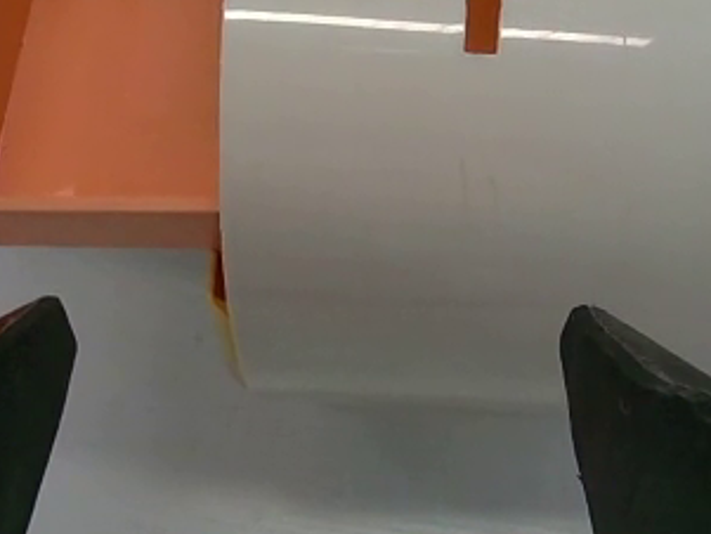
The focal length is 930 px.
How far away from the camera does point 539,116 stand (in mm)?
200

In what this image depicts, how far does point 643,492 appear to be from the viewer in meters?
0.113

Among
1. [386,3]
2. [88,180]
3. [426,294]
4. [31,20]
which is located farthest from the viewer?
[31,20]

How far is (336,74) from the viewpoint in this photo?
0.650 ft

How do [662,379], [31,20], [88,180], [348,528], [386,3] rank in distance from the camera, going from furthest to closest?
[348,528] → [31,20] → [88,180] → [386,3] → [662,379]

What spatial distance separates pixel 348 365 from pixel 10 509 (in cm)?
13.9

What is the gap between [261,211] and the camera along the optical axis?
0.211 meters

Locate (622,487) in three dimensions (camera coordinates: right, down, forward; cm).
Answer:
(3.5, 2.8, 12.1)

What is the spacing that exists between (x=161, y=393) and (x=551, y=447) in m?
0.171

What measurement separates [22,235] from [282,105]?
8.1cm

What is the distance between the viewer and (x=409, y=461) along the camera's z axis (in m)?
0.398

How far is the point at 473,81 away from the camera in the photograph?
19.8 centimetres

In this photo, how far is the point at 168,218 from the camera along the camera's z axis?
0.726 ft

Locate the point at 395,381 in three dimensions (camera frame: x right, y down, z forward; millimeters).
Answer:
(12, 33, 270)

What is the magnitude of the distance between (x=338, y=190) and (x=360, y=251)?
1.7 centimetres

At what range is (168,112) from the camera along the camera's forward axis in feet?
0.837

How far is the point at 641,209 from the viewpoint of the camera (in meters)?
0.209

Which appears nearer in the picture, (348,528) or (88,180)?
(88,180)

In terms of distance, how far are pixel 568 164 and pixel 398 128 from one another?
0.126ft

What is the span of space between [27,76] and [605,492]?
202mm

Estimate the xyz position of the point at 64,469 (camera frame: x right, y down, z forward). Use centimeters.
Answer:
(-12.5, 8.6, 40.0)

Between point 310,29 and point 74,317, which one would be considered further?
point 74,317

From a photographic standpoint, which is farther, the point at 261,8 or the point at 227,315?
the point at 227,315
